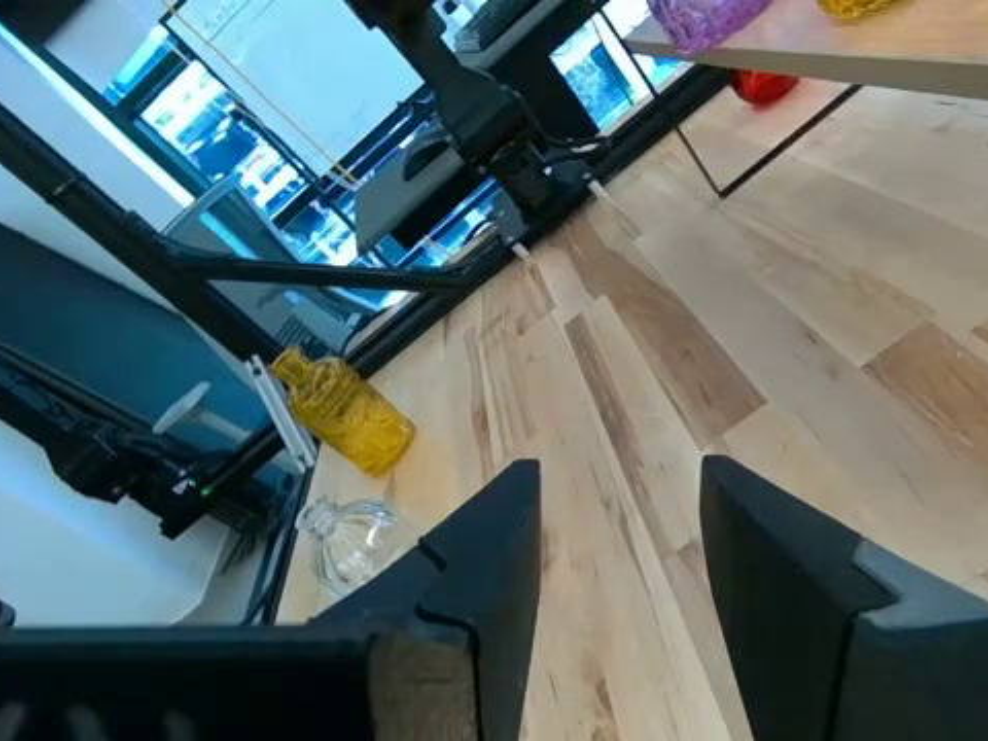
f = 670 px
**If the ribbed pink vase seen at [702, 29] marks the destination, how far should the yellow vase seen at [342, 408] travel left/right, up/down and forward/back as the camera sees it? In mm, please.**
257 to the right, then 204 up, then 232 back

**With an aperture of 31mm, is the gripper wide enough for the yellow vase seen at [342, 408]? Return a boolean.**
False

